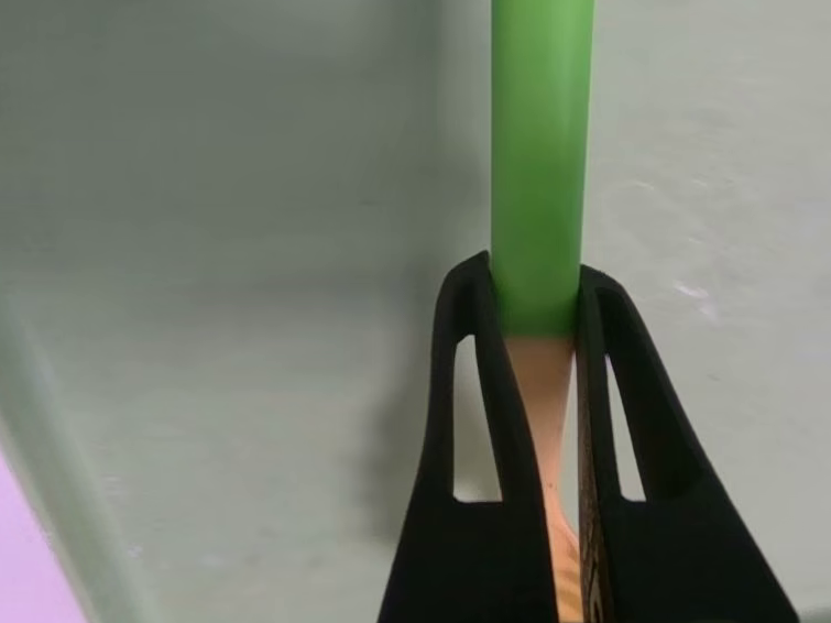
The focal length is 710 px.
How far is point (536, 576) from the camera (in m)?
0.086
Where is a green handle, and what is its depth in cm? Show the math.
Pixel: (538, 196)
Endpoints: (492, 121), (587, 122)
Span in the image = √((587 − 492)² + (122 − 121)²) = 95 px
Real span ≈ 1.6 cm
Distance = focal length × real span / span in the image = 710 × 1.6 / 95 = 12.0 cm
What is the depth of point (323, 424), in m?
0.165
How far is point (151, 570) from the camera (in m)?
0.177
